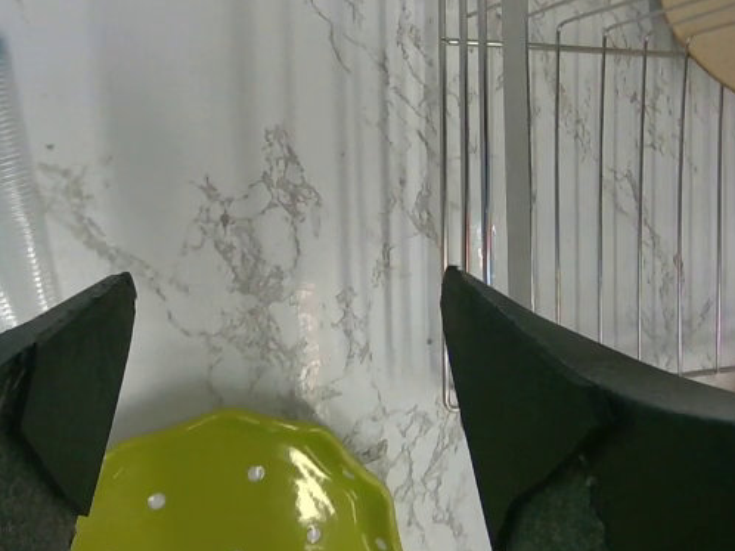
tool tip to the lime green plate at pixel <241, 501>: 0.190 m.
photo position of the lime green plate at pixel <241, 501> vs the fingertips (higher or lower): Lower.
